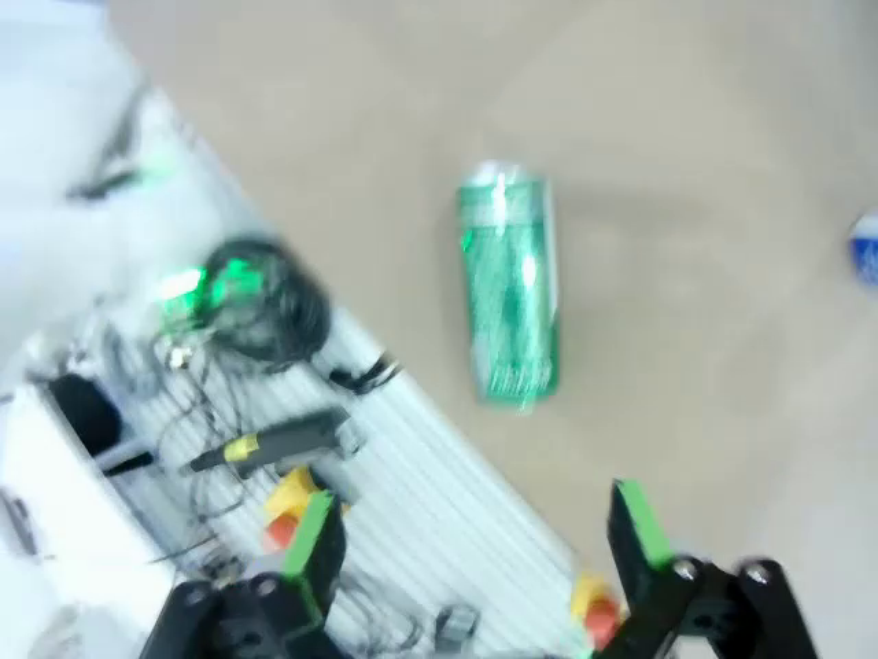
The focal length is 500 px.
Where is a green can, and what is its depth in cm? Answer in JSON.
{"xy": [504, 202], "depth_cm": 24.3}
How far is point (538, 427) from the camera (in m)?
0.32
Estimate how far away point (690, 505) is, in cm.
29.7
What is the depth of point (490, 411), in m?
0.33
